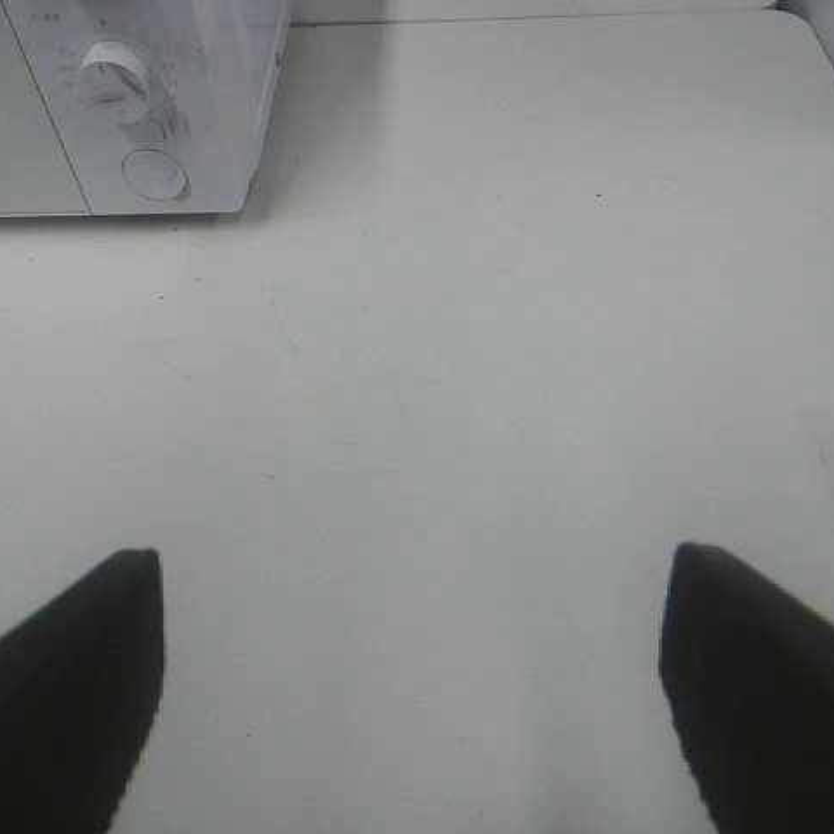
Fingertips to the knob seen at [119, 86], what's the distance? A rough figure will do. About 15 in.
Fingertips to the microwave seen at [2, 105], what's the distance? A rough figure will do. About 18 in.
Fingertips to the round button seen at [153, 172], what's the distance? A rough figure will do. About 17 in.
